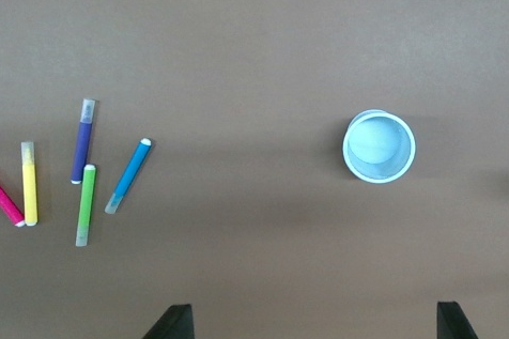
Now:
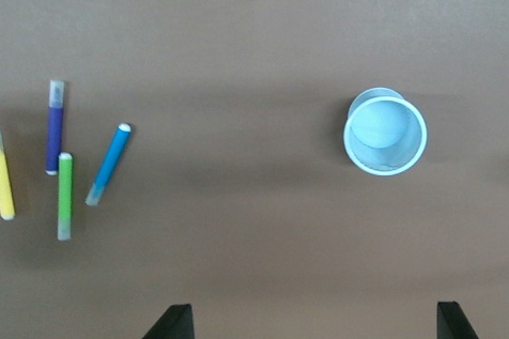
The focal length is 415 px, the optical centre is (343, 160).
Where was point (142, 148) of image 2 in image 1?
[160, 161]
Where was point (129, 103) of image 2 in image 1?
[152, 120]
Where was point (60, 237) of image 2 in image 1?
[77, 244]
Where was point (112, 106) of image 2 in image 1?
[136, 123]
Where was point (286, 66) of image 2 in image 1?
[292, 90]
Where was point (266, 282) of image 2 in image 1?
[268, 290]
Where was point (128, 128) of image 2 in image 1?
[149, 143]
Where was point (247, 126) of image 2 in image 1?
[256, 142]
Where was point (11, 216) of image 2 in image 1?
[34, 223]
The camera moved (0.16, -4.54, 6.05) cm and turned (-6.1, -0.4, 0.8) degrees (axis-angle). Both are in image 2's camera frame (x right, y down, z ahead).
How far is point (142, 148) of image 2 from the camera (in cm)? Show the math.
Match in image 1: (160, 161)
Lens distortion: small
Without the rotation = (160, 161) rotated by (6.1, 0.4, -0.8) degrees = (162, 119)
Disparity in y = 119 - 148 = -29 px
Pixels from centre = 119 - 160 = -41 px
Depth = (focal length * move down - pixels from centre * move ahead) / disparity = (415 * (-4.54) - (-41) * 6.05) / (-29) = (-1884.1 - (-248.05)) / (-29) = -1636.05 / (-29) = 56.4 cm
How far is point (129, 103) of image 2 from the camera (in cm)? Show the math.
Match in image 1: (152, 120)
Lens distortion: small
Without the rotation = (152, 120) rotated by (6.1, 0.4, -0.8) degrees = (152, 78)
Disparity in y = 78 - 103 = -25 px
Pixels from centre = 78 - 160 = -82 px
Depth = (focal length * move down - pixels from centre * move ahead) / disparity = (415 * (-4.54) - (-82) * 6.05) / (-25) = (-1884.1 - (-496.1)) / (-25) = -1388 / (-25) = 55.5 cm
